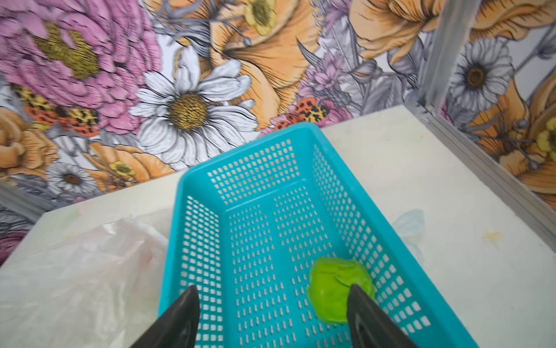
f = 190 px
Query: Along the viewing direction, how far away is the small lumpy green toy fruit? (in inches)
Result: around 8.4 inches
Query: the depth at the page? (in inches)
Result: not found
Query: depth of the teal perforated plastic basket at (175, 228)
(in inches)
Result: around 11.1 inches
